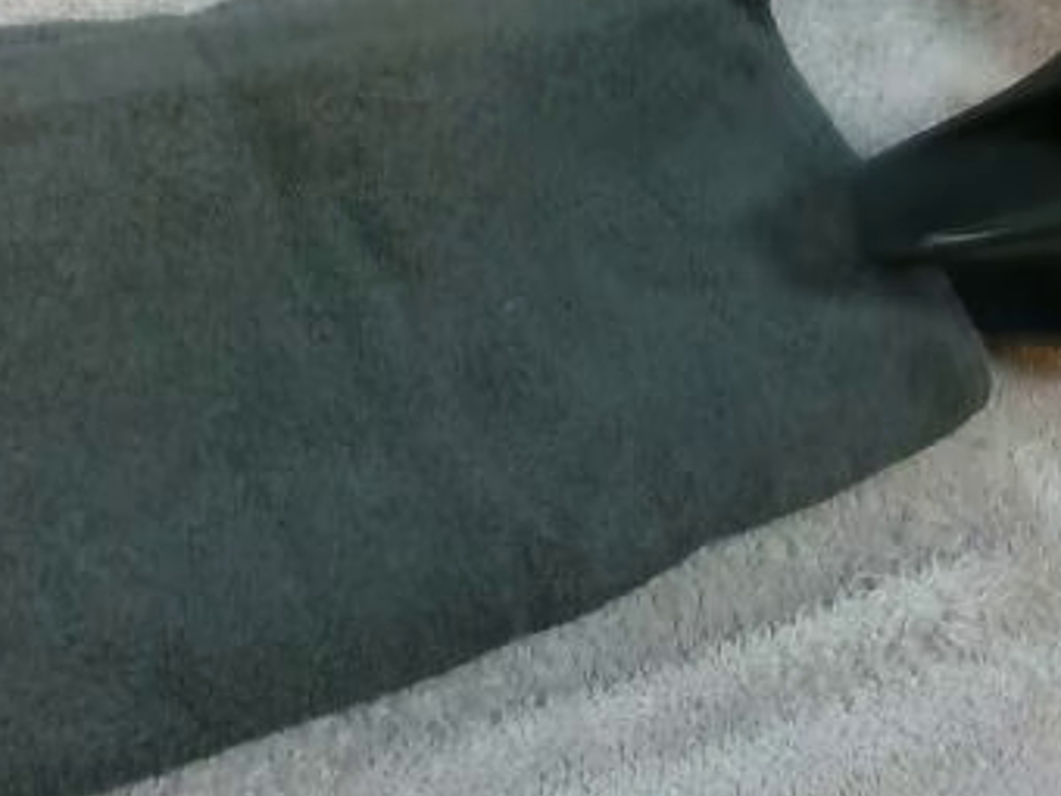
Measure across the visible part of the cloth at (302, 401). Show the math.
True size ~ 14.8 cm
Edge pixels: (200, 13), (379, 692)
Size in pixels = sqrt((379 - 200)**2 + (692 - 13)**2) = 702 px
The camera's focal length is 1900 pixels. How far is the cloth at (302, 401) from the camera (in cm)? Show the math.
Distance from the camera = focal length * true size / size in pixels = 1900 * 14.8 / 702 = 40.1 cm
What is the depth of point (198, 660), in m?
0.349
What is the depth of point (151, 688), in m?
0.342
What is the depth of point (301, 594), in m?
0.365
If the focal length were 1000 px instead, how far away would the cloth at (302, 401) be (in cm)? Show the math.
Distance from the camera = focal length * true size / size in pixels = 1000 * 14.8 / 702 = 21.1 cm
